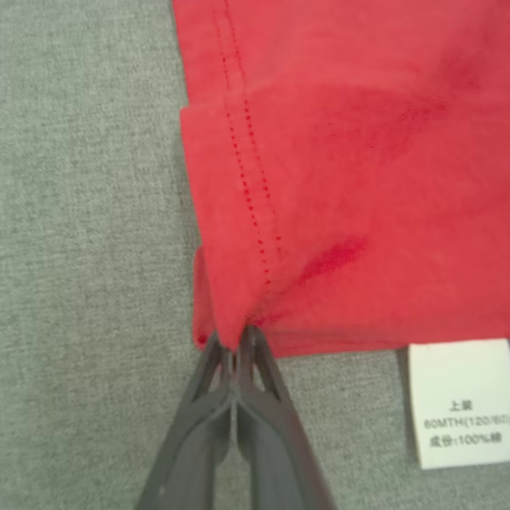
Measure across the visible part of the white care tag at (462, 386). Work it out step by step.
Actual size ≈ 3.1 cm
Opposite edges: (459, 342), (468, 465)
Apparent size = √((468 - 459)² + (465 - 342)²) = 123 px
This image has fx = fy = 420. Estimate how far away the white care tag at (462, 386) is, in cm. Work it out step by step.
Depth = focal length · actual size / apparent size = 420 · 3.1 / 123 = 10.6 cm
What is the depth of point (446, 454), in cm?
10.3
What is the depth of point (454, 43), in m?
0.127
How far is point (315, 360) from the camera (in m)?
0.109
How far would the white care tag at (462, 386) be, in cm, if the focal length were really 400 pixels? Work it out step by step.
Depth = focal length · actual size / apparent size = 400 · 3.1 / 123 = 10.1 cm
